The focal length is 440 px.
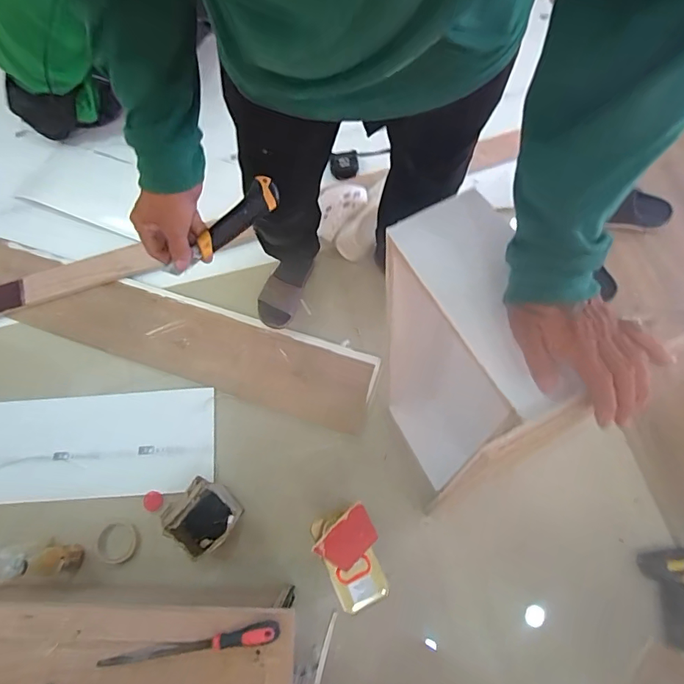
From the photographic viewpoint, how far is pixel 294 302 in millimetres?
1109

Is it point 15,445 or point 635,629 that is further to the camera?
point 15,445

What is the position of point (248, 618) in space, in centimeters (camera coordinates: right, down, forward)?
(-15.3, 45.2, 71.8)

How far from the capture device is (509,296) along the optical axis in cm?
42.8

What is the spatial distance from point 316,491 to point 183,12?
906 millimetres

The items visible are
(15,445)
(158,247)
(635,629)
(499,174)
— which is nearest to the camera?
(158,247)

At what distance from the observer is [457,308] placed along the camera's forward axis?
1.531 ft

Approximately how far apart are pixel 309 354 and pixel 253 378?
153mm

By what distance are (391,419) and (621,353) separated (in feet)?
2.422

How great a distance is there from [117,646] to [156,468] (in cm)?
40.4

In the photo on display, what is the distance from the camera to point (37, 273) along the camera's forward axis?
1179 millimetres

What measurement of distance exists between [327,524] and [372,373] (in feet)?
1.340

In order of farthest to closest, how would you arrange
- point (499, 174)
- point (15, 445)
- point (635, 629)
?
point (499, 174), point (15, 445), point (635, 629)

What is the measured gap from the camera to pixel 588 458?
1025 millimetres

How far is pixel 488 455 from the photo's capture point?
0.392m

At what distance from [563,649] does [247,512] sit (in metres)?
0.718

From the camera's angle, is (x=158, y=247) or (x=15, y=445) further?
(x=15, y=445)

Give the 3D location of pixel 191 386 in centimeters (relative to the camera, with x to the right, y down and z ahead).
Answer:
(-37.6, 11.0, 110.2)

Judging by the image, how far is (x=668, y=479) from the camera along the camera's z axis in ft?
3.442

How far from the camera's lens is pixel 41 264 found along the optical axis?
1198mm

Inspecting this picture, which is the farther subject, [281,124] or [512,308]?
[281,124]

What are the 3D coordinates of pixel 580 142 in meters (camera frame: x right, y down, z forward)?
(0.173, -0.144, 0.327)

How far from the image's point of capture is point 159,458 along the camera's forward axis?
3.462ft
